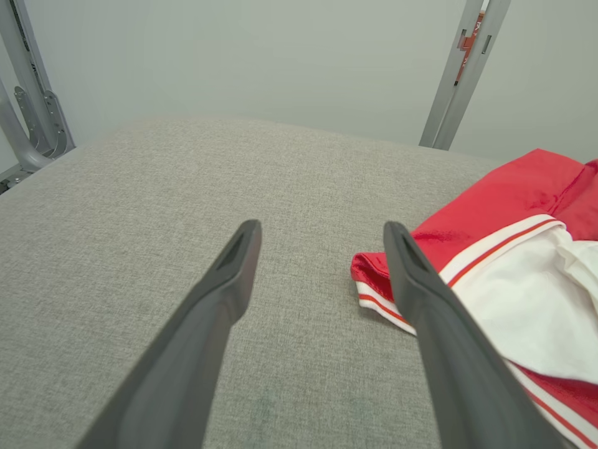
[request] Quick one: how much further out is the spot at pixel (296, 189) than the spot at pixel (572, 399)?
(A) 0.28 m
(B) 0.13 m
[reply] (B) 0.13 m
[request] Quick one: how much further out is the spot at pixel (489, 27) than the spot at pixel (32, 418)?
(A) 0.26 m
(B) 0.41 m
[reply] (B) 0.41 m
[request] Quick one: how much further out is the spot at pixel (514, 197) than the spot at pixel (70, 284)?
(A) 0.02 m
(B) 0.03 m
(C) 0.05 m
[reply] (C) 0.05 m
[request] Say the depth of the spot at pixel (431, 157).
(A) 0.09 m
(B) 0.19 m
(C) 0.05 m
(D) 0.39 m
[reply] (D) 0.39 m
